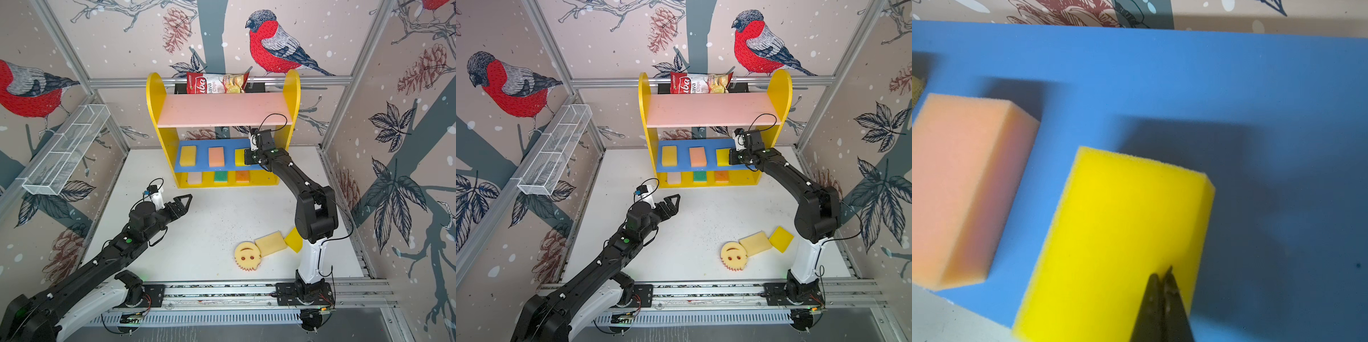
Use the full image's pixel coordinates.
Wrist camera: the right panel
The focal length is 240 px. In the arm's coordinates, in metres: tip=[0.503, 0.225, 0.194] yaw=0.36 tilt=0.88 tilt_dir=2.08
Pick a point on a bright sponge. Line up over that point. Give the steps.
Bright sponge: pixel (1117, 234)
Going straight down, the gripper lands at: (1170, 278)
Offset right in the picture ≈ -0.019 m
Offset up in the picture ≈ 0.018 m
Picture right, in the arm's axes = (cos(yaw), sin(yaw)) = (cos(0.36), sin(0.36)) = (0.936, 0.352)
Picture up, in the arm's axes = (-sin(yaw), cos(yaw)) = (-0.352, 0.936)
Move = offset right * picture right + offset up * picture up = -0.019 * (0.936, 0.352) + 0.018 * (-0.352, 0.936) = (-0.024, 0.010) m
Target = tip + move = (0.503, 0.225) + (-0.024, 0.010) = (0.479, 0.235) m
Distance to move = sqrt((-0.024)^2 + 0.010^2) = 0.026 m
Already lined up (within 0.02 m)? 0.026 >= 0.02, so no
